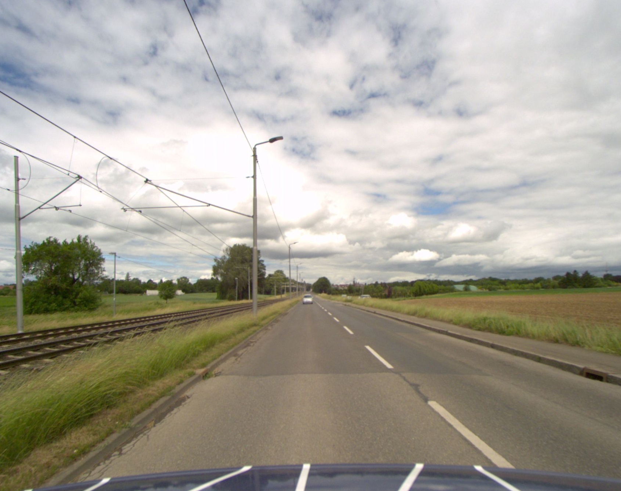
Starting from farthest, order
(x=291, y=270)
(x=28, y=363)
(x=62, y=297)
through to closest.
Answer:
(x=291, y=270), (x=62, y=297), (x=28, y=363)

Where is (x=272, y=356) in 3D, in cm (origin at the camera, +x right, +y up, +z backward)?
(-106, -311, -902)

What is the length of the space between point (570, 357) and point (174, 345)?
9323mm

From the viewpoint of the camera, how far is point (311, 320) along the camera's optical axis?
65.3ft

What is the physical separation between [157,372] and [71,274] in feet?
118

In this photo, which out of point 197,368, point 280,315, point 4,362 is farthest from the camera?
point 280,315

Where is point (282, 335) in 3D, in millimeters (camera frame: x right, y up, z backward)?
(-1164, -3728, -13311)

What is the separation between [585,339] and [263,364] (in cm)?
886

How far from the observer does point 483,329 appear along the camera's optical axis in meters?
13.1

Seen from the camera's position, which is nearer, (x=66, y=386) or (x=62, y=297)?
(x=66, y=386)

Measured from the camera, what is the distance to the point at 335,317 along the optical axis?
2190 centimetres

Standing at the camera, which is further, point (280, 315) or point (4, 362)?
point (280, 315)

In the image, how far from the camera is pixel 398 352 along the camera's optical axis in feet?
30.3

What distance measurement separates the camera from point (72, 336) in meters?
13.8

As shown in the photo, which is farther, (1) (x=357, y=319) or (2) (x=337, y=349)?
(1) (x=357, y=319)

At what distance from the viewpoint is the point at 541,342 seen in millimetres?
10049

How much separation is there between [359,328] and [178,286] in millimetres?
50335

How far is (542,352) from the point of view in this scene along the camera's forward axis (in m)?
8.50

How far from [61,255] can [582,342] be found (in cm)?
4064

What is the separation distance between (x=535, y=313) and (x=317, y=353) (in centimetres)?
3657

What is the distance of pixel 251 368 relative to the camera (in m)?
7.51

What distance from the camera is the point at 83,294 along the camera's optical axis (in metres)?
34.2

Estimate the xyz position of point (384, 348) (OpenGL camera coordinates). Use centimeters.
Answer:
(228, -318, -996)
